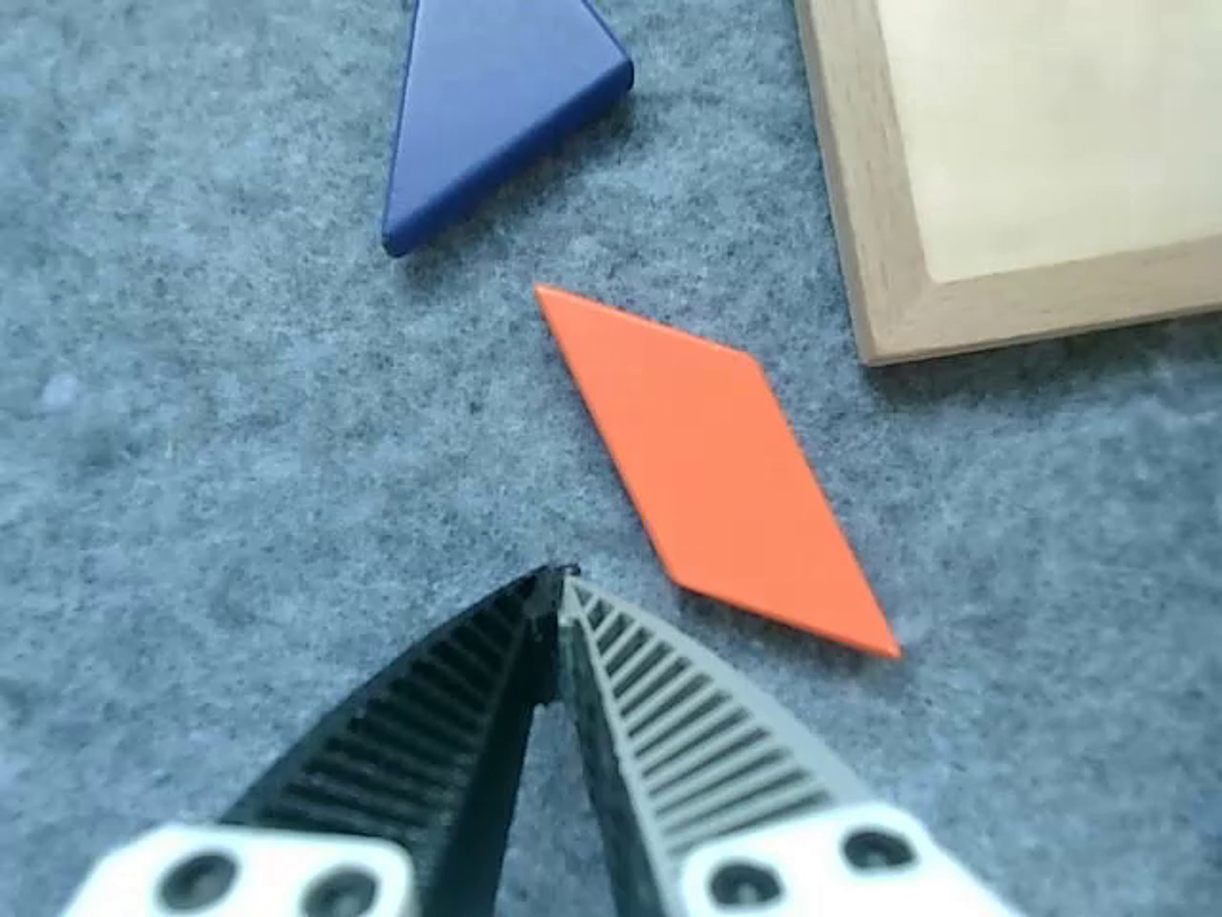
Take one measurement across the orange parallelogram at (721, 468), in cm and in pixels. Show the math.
True span ≈ 2.5 cm
Edges: (636, 511), (793, 433)
Apparent span = √((793 - 636)² + (511 - 433)²) = 175 px
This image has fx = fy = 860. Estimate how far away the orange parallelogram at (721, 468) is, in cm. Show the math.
Depth = focal length · true span / apparent span = 860 · 2.5 / 175 = 12.3 cm
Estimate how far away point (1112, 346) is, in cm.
13.0
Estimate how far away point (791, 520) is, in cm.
12.2
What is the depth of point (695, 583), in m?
0.122
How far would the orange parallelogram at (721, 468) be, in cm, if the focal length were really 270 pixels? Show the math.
Depth = focal length · true span / apparent span = 270 · 2.5 / 175 = 3.9 cm
